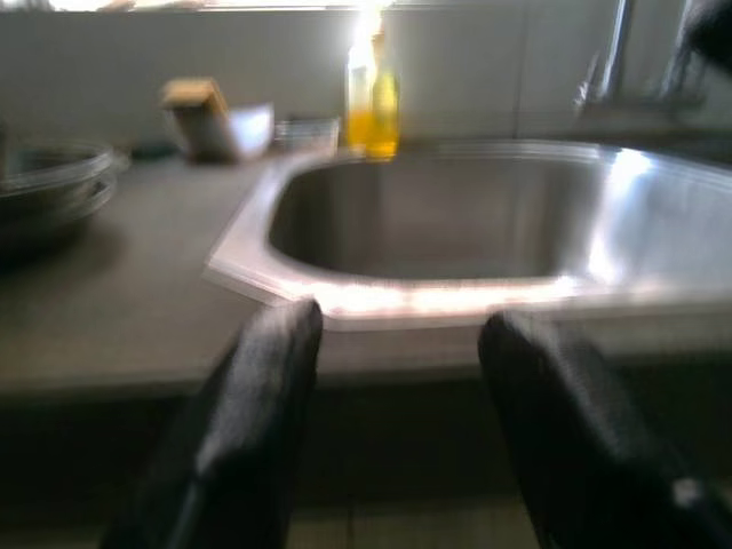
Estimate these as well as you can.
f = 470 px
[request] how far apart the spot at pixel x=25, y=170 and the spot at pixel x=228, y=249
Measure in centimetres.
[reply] approx. 17.8 cm
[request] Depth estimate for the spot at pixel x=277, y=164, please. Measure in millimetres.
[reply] approx. 538 mm
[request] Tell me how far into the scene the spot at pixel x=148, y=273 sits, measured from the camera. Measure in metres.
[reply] approx. 0.249 m
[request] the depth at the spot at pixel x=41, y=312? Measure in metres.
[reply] approx. 0.210 m
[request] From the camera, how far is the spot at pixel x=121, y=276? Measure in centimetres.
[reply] approx. 24.7 cm
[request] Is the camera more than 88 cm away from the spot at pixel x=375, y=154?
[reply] no
